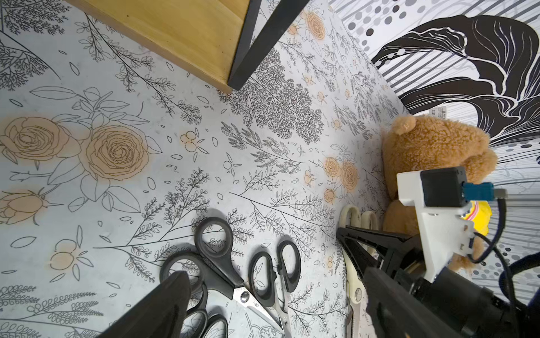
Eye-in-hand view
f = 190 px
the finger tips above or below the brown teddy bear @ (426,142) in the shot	below
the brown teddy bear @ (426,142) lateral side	right
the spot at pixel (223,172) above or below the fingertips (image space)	above
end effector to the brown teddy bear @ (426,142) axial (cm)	20.3
